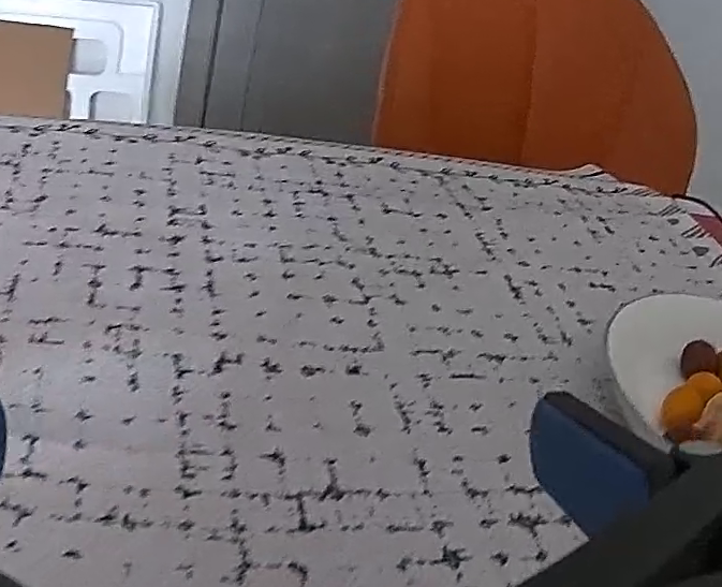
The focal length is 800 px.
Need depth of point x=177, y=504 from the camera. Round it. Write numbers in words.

Thirty-two centimetres

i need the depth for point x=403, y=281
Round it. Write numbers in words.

Fifty centimetres

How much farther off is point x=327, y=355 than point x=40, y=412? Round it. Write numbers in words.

Nine centimetres

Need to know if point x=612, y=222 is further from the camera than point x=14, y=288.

Yes

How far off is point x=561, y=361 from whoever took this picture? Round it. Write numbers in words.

Forty-seven centimetres

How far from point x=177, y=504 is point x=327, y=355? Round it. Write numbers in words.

Thirteen centimetres

